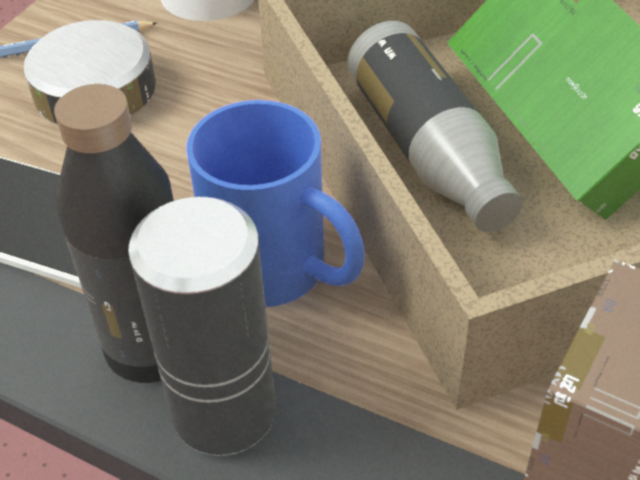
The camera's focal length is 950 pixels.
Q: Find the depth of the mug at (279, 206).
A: 47.8 cm
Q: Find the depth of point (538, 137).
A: 57.4 cm
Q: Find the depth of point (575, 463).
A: 33.0 cm
